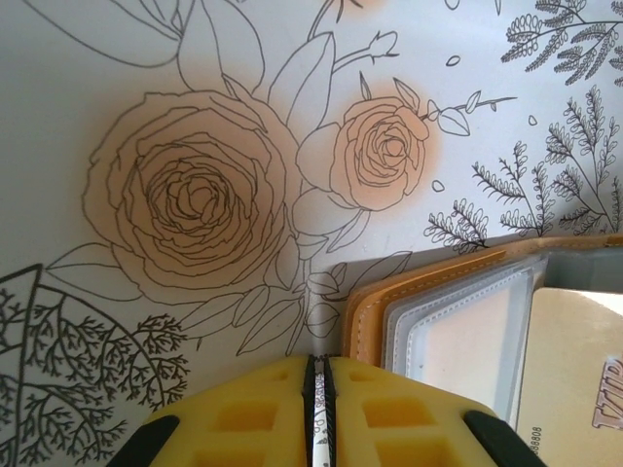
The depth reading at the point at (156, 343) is 7.6cm.
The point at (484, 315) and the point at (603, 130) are 7.8cm apart.
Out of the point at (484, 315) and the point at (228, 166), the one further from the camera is the point at (484, 315).
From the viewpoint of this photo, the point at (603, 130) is 12.5cm away.
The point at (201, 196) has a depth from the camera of 7.1cm.
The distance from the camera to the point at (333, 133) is 8.0cm.
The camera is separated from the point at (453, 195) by 10.2cm.
